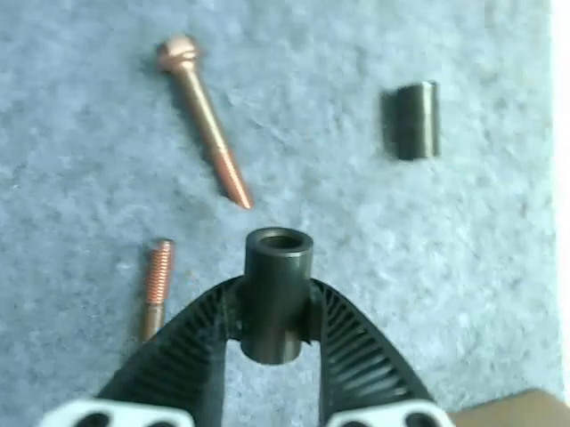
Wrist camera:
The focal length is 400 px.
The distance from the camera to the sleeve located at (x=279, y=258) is 10 centimetres.
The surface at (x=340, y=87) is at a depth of 18 centimetres.
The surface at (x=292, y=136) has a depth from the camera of 18 centimetres.
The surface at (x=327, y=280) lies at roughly 20 centimetres from the camera.
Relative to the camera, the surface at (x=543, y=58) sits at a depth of 20 centimetres.
